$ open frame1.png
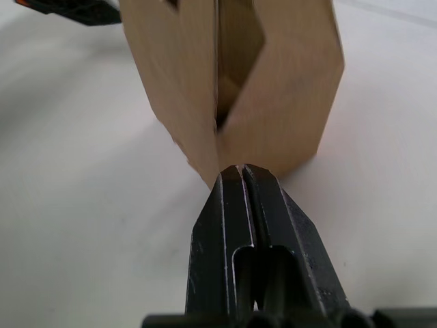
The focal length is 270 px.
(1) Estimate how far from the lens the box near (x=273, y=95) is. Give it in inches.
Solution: 4.0
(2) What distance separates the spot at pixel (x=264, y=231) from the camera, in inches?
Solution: 2.4
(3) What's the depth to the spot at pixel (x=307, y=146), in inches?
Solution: 5.7
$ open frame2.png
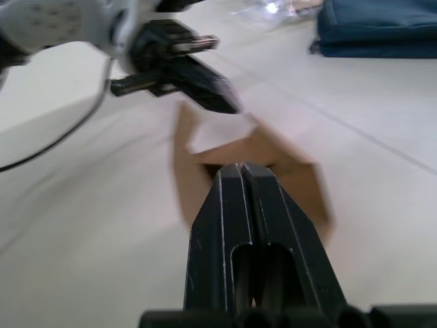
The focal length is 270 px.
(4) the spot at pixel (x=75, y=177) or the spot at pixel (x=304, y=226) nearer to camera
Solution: spot at pixel (x=304, y=226)
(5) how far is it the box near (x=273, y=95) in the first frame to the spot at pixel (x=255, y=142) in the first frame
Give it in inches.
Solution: 0.8
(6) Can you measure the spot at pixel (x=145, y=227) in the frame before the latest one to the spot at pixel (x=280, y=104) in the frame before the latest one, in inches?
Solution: 4.0
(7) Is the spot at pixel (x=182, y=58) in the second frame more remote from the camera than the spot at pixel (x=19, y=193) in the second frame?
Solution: no
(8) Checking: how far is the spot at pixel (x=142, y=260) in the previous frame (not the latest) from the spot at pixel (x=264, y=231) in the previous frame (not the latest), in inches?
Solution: 4.0
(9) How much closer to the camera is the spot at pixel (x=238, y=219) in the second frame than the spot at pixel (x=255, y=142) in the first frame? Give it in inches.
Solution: 1.8
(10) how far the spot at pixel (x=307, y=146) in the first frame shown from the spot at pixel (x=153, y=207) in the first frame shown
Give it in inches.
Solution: 3.7
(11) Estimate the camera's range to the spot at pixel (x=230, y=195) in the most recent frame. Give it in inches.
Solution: 2.8
